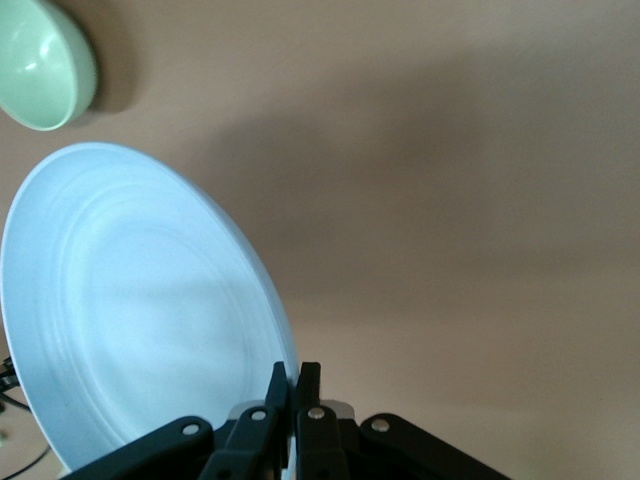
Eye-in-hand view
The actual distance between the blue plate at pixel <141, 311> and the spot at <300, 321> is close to 11.8 inches.
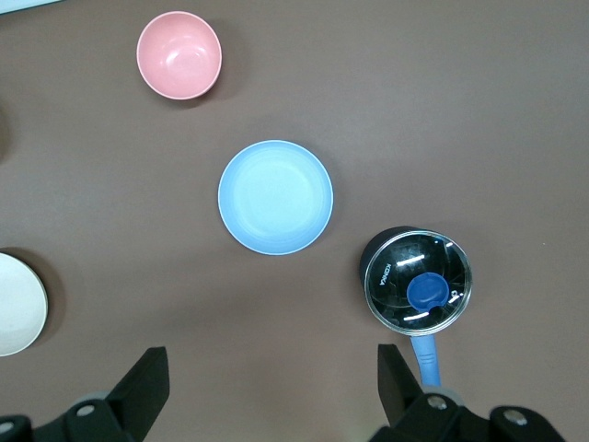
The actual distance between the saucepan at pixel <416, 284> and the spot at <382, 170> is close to 8.3 inches.
